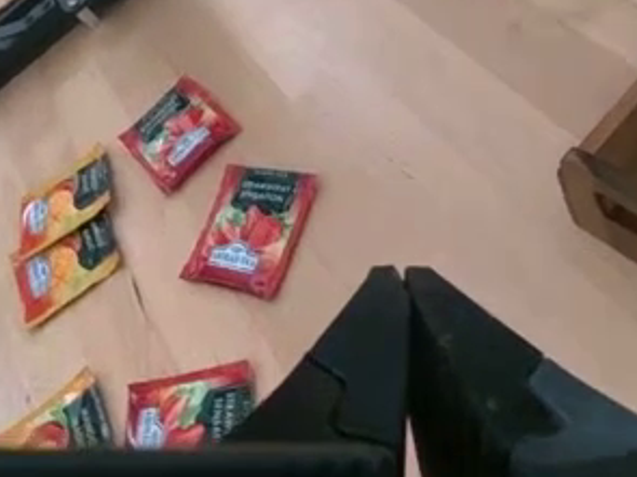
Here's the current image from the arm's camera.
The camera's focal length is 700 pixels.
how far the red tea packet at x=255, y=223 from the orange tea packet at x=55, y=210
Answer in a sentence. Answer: The distance is about 16.6 cm.
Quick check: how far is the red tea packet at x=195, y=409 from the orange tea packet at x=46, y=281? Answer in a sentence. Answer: I get 15.7 cm.
